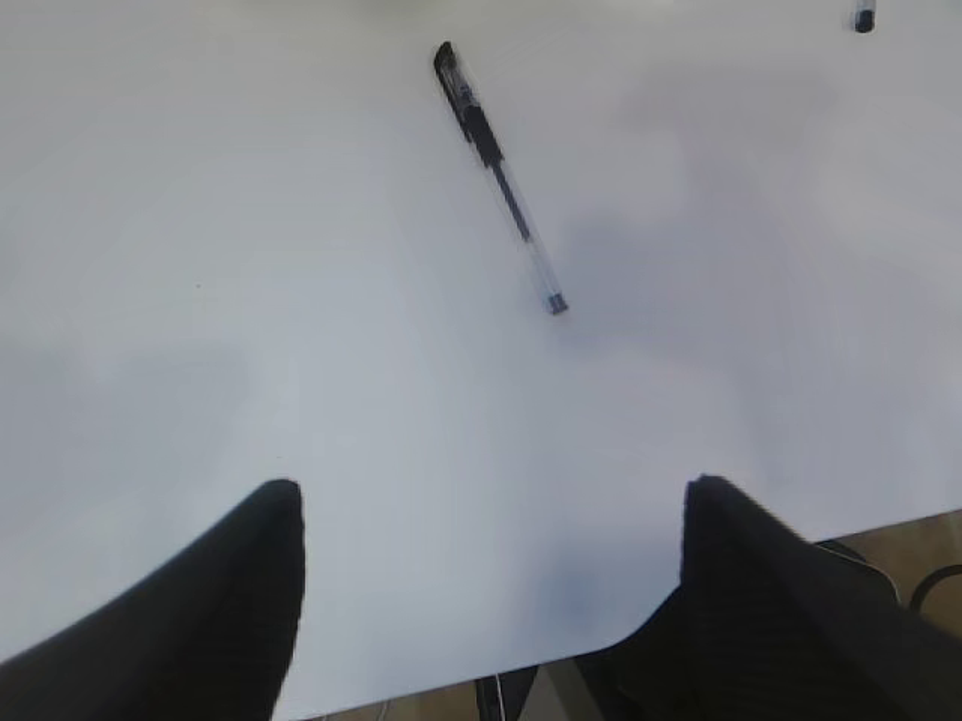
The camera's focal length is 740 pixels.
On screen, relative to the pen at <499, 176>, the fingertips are lower.
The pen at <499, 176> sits 37.2cm from the camera.
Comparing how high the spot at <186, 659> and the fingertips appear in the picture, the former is lower.
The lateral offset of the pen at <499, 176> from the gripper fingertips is 0.5cm to the right.
